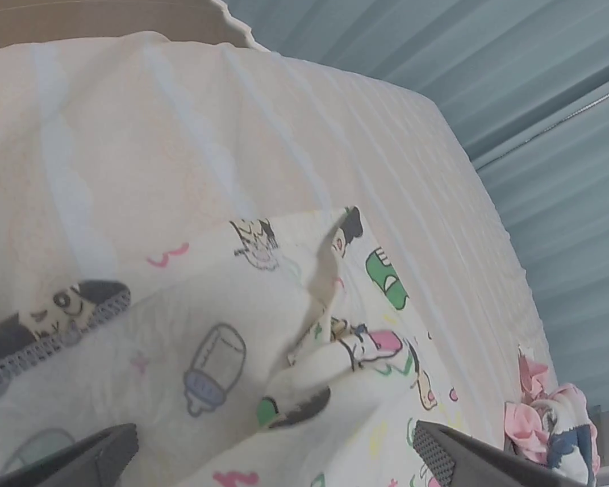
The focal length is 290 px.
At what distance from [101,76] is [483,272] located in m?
0.517

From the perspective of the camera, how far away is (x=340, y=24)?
1.047 metres

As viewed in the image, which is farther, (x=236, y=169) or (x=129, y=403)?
(x=236, y=169)

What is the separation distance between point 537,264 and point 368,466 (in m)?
1.298

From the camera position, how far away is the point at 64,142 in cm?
10.2

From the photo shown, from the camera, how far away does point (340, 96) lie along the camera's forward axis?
33.5cm

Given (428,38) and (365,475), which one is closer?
(365,475)

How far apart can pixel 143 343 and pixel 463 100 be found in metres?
1.199

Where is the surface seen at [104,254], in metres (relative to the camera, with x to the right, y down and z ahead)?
(-0.076, 0.002, 0.097)

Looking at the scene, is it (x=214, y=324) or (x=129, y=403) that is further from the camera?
(x=214, y=324)

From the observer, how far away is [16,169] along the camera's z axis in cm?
8.2

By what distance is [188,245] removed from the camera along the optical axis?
0.124m

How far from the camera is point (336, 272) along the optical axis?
0.597ft

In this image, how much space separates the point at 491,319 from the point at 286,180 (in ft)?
1.210

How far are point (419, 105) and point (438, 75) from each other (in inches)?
17.29

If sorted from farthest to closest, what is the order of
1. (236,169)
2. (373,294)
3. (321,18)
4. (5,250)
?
(321,18) → (373,294) → (236,169) → (5,250)

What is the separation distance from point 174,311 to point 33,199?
0.234 feet

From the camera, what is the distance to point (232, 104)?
19.2 cm

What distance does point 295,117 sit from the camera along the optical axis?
239 millimetres

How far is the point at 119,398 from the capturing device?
0.258ft

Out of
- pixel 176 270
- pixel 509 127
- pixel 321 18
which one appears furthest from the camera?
pixel 321 18

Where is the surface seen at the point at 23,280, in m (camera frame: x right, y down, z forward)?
(-0.093, 0.009, 0.072)

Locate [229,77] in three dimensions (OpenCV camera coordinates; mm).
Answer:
(-54, -128, 208)
